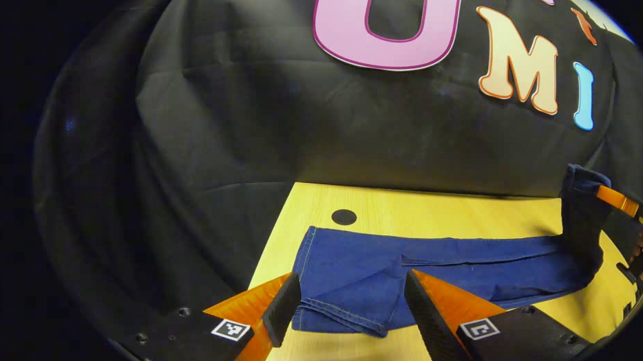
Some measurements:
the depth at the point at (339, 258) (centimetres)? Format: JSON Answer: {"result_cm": 35.2}
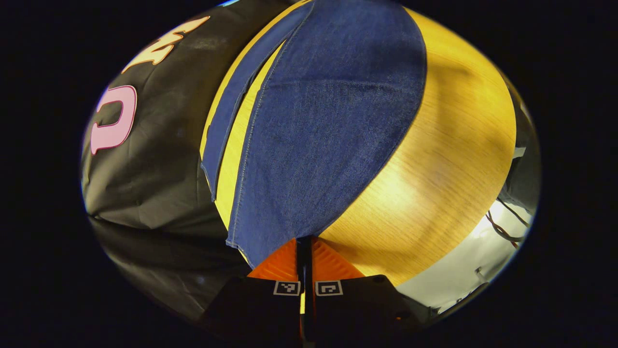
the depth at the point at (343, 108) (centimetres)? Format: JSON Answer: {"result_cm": 10.8}
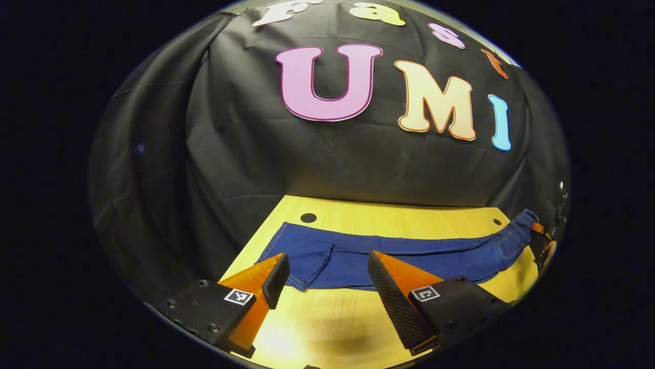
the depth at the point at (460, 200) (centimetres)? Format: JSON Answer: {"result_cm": 54.4}
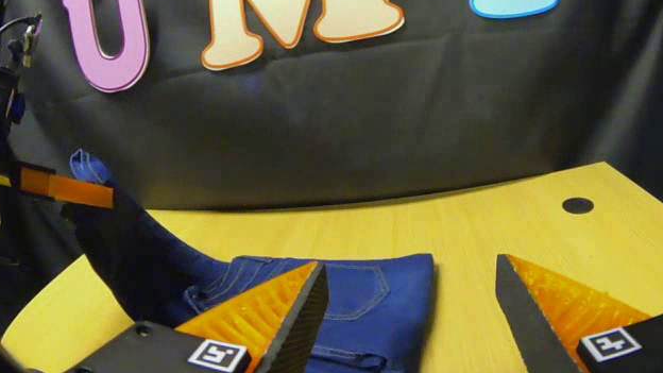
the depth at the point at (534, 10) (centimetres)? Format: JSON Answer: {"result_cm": 42.4}
